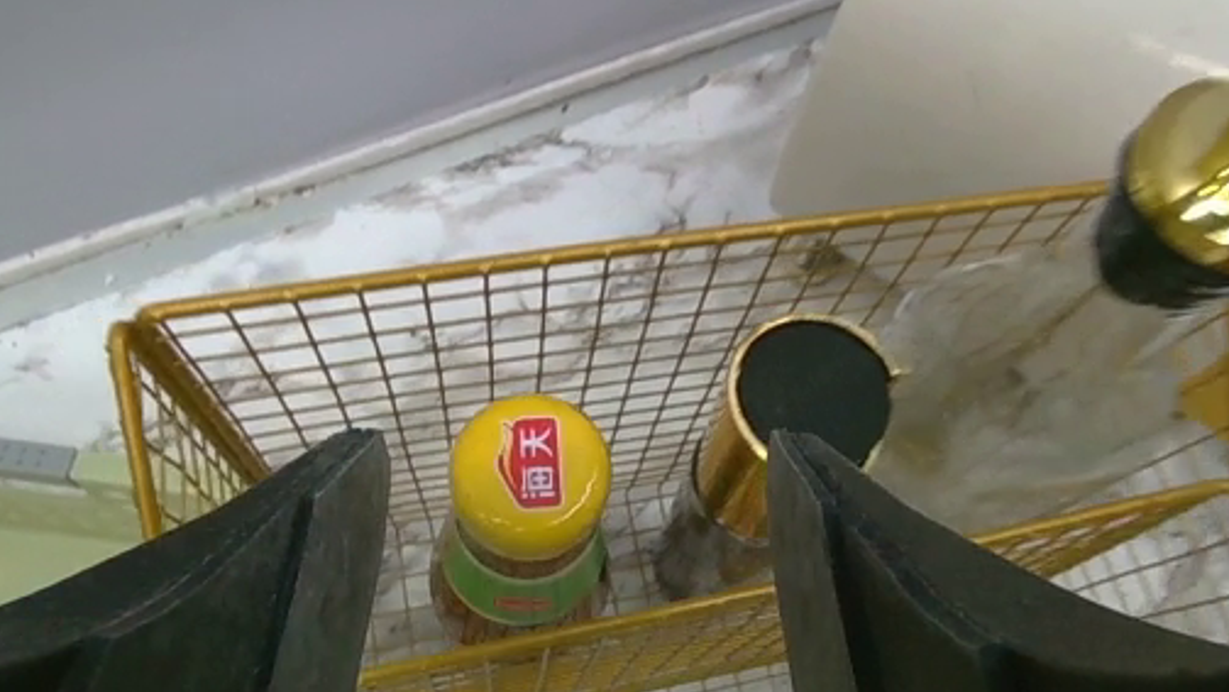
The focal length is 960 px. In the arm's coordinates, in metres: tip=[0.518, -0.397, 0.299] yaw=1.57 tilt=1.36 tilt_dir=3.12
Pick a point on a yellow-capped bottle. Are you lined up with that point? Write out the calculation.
Yellow-capped bottle: at (521, 548)
Where the gripper would land, going straight down: (557, 541)
Offset right in the picture ≈ -0.007 m
Offset up in the picture ≈ -0.002 m
Picture right, in the arm's axes = (cos(yaw), sin(yaw)) = (cos(1.57), sin(1.57)) = (0.001, 1.000)
Picture up, in the arm's axes = (-sin(yaw), cos(yaw)) = (-1.000, 0.001)
Move = offset right × picture right + offset up × picture up = -0.007 × (0.001, 1.000) + (-0.002) × (-1.000, 0.001) = (0.002, -0.007) m
New position = tip + move = (0.518, -0.397) + (0.002, -0.007) = (0.520, -0.404) m
Distance to move = √(0.002² + (-0.007)²) = 0.007 m
Lined up (within 0.02 m)? 0.007 < 0.02, so yes
